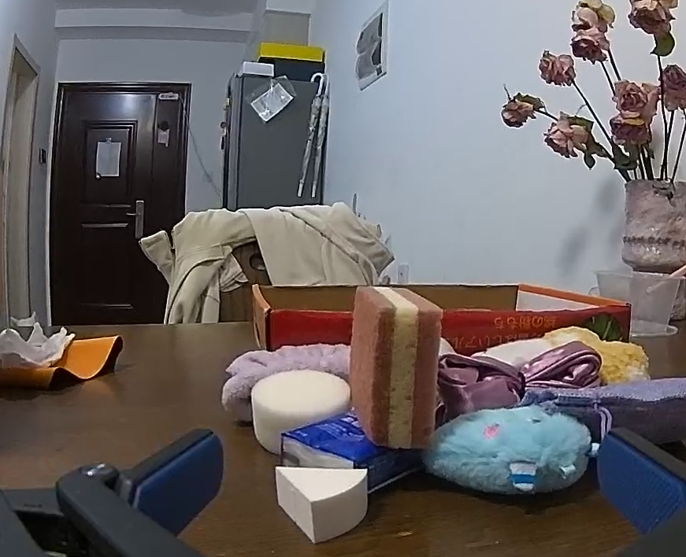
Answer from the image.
Prompt: depth of the surface at column 56, row 172
I need it in m.
Response: 4.41 m

Prompt: How far apart, point to point, are the surface at column 114, row 79 and the surface at column 512, row 451 (m)?
Response: 4.97 m

Prompt: How far from the camera would you say the surface at column 602, row 54 is (m)?
Response: 0.83 m

